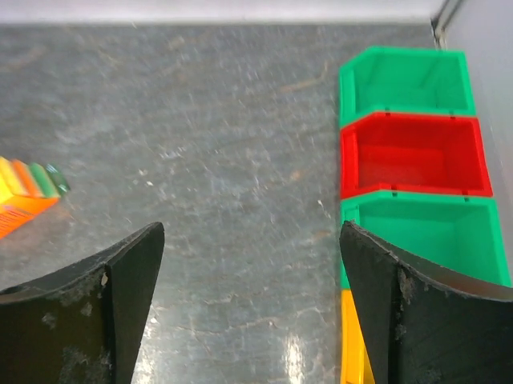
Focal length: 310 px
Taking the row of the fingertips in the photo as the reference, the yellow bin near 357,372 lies below it.
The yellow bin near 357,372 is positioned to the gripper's right.
